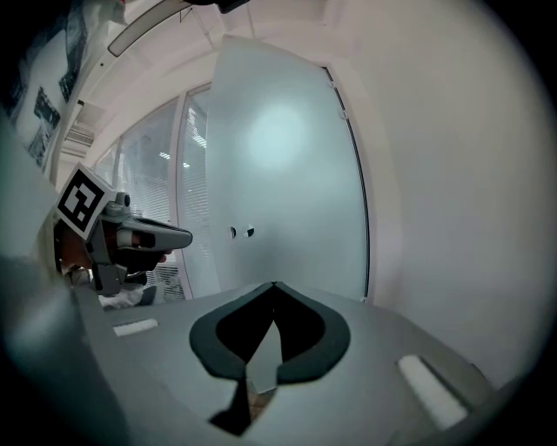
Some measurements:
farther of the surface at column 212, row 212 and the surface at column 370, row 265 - the surface at column 370, row 265
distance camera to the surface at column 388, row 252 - 67.7 centimetres
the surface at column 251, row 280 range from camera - 41.8 centimetres
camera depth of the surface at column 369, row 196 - 69.1 centimetres
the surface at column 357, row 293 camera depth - 72.4 centimetres
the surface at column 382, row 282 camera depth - 68.5 centimetres
